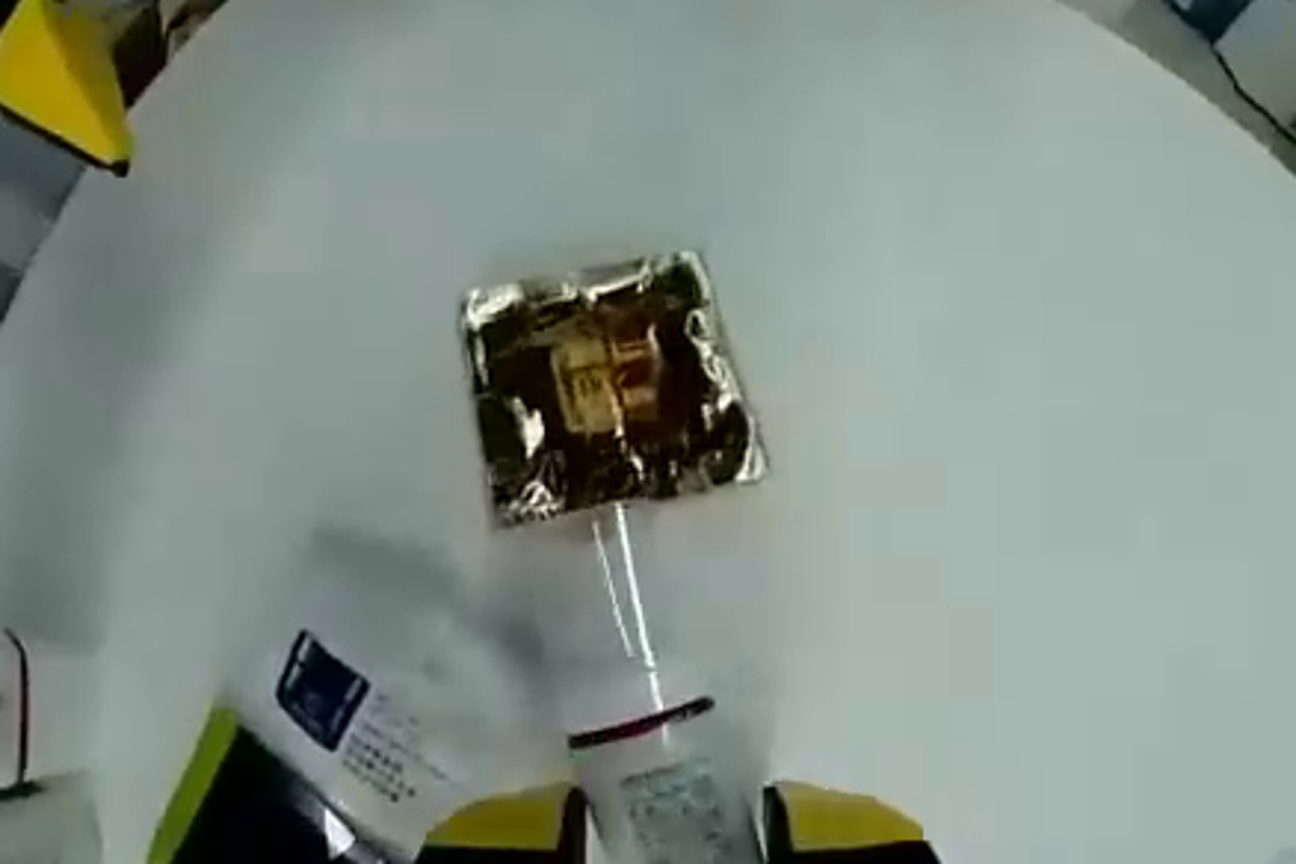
What would you say the width of the gold cap near 611,386 is? 62mm.
depth of the gold cap near 611,386 143mm.
